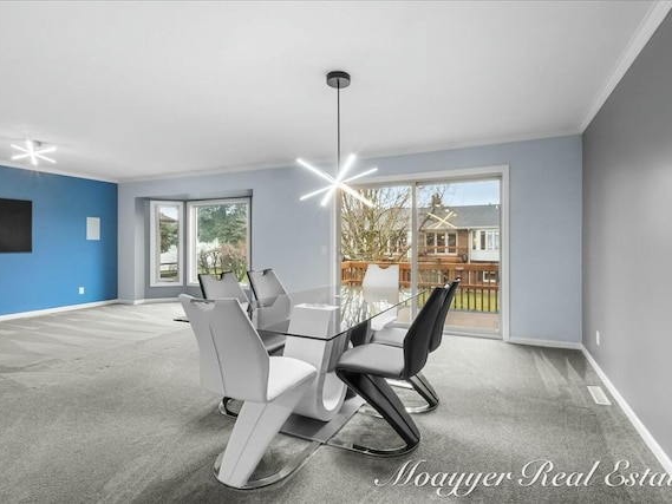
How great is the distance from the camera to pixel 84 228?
6.93 metres

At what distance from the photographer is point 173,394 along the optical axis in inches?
119

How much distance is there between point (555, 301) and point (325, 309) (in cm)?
329

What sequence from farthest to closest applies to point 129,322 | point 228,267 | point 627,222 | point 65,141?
1. point 228,267
2. point 129,322
3. point 65,141
4. point 627,222

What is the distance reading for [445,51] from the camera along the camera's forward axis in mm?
2611

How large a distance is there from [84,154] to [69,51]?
10.8 ft

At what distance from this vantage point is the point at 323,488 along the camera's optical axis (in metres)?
1.88

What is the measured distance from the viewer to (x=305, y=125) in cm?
420

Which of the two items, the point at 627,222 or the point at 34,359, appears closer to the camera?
the point at 627,222

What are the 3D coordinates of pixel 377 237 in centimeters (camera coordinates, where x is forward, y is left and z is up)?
(553, -56, 19)

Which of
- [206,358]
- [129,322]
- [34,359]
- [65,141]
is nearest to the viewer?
[206,358]

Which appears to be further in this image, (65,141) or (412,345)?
(65,141)

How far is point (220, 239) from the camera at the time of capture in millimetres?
7964

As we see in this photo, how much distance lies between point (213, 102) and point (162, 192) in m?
4.18

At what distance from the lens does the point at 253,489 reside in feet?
6.08

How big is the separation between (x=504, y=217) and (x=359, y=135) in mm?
1921

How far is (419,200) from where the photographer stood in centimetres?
526

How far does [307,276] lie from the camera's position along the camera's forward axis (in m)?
5.80

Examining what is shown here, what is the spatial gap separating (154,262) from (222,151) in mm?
3486

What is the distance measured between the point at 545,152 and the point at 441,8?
9.73ft

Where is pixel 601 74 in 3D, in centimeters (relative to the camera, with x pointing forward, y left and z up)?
(299, -195, 130)

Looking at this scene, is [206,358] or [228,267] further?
[228,267]

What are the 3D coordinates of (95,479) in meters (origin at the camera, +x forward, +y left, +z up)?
(1.93, 1.16, -1.09)
